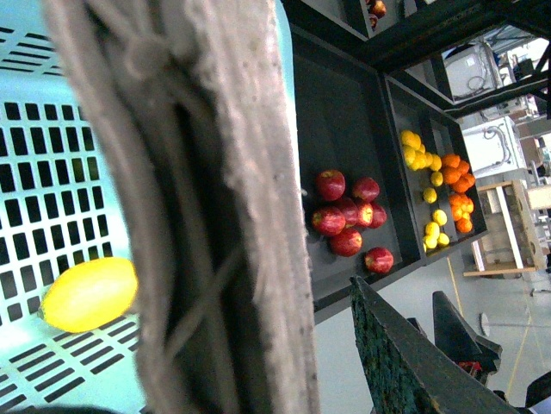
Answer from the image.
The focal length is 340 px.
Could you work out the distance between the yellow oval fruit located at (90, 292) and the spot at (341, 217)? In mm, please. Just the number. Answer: 587
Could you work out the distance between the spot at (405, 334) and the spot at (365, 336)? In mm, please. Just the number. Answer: 14
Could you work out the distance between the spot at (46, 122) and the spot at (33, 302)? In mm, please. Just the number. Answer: 150
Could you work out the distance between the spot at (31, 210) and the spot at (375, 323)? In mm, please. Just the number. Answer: 306
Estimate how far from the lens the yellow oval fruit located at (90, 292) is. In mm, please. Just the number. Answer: 288
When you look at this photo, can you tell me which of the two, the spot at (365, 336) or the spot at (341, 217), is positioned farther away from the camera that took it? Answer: spot at (341, 217)
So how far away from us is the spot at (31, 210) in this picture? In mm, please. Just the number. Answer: 284
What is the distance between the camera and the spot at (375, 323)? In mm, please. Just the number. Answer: 81
